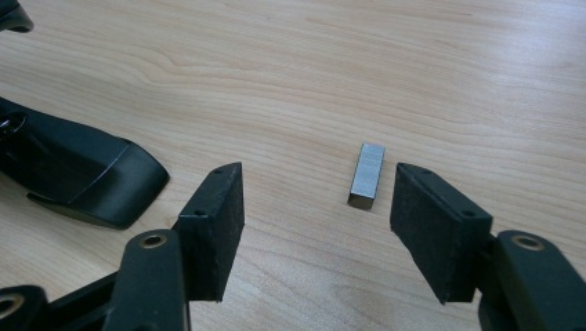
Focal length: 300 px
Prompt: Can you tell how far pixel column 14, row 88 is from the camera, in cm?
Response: 23.2 centimetres

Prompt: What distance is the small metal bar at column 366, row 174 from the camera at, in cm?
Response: 15.8 centimetres

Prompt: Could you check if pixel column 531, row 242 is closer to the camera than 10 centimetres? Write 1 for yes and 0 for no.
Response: 1

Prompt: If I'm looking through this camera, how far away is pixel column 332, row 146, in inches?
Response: 7.2 inches

